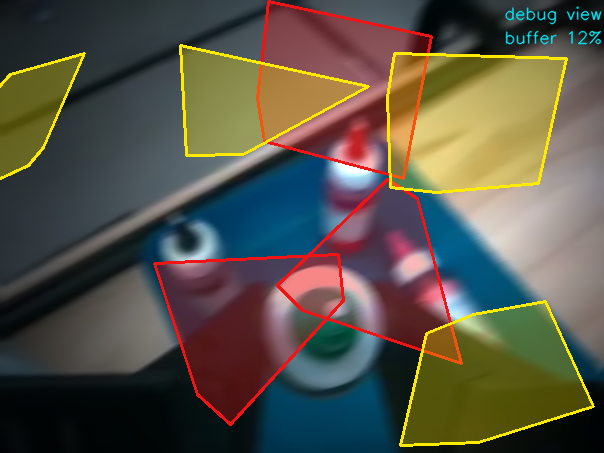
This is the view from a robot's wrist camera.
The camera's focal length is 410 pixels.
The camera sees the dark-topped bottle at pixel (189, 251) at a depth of 215 mm.
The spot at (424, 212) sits 284 mm from the camera.
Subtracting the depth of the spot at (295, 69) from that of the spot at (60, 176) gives -227 mm.
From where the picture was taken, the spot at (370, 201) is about 264 mm away.
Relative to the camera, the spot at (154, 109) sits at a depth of 1594 mm.
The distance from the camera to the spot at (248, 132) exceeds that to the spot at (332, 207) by 1235 mm.
